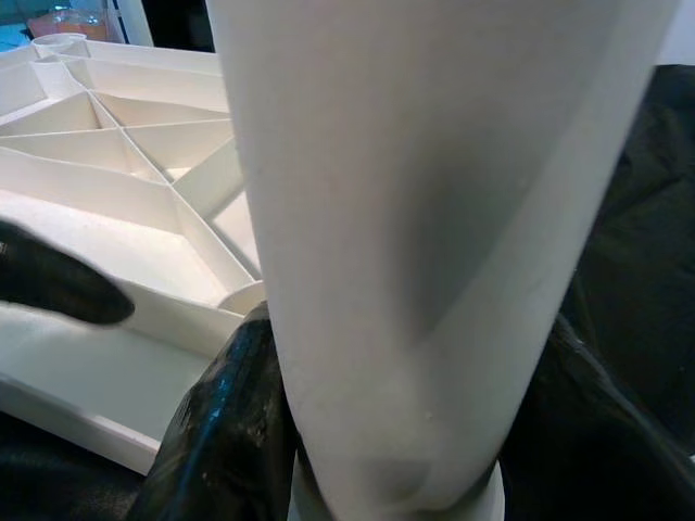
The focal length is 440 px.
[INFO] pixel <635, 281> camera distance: 24.6 cm.
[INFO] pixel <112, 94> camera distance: 36.7 cm.
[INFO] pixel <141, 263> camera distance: 22.7 cm.
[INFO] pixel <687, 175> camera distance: 33.6 cm.
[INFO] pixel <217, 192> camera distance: 26.5 cm.
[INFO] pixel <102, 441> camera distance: 14.7 cm.
